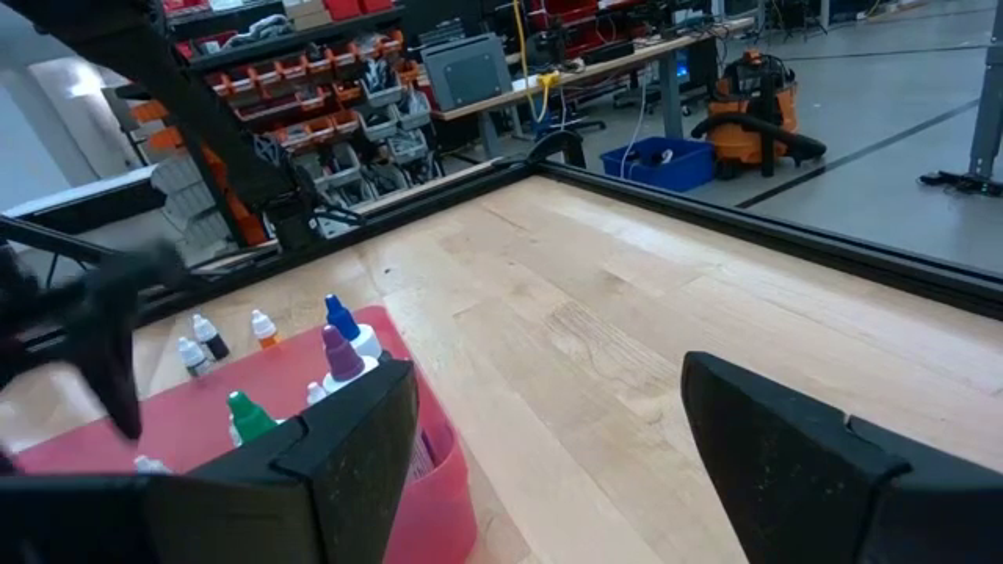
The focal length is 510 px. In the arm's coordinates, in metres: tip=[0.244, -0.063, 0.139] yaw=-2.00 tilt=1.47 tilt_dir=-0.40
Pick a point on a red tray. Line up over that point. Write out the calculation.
Red tray: pixel (185, 414)
Spot straight below the gripper: below the picture
Offset right in the picture ~ -0.255 m
Offset up in the picture ~ 0.168 m
Picture right, in the arm's axes = (cos(yaw), sin(yaw)) = (cos(-2.00), sin(-2.00)) = (-0.416, -0.909)
Picture up, in the arm's axes = (-sin(yaw), cos(yaw)) = (0.909, -0.416)
Move = offset right * picture right + offset up * picture up = -0.255 * (-0.416, -0.909) + 0.168 * (0.909, -0.416) = (0.259, 0.162) m
Goal = tip + move = (0.244, -0.063) + (0.259, 0.162) = (0.503, 0.099) m
Distance to move = sqrt(0.259**2 + 0.162**2) = 0.305 m
Already lined up (within 0.02 m)? 0.305 >= 0.02, so no
